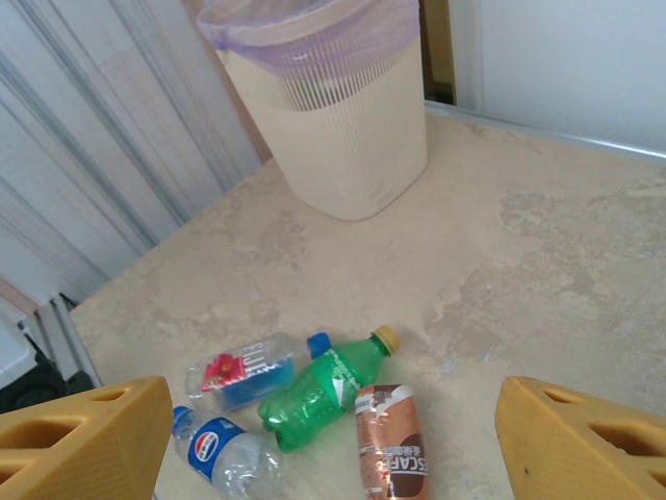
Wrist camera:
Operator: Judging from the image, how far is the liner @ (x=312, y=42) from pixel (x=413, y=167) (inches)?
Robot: Roughly 10.4 in.
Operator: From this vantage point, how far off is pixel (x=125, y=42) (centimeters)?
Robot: Roughly 64.8 cm.
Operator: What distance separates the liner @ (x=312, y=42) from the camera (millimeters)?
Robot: Roughly 421 mm.
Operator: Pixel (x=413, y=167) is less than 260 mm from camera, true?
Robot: No.
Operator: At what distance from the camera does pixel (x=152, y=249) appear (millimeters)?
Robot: Roughly 741 mm.
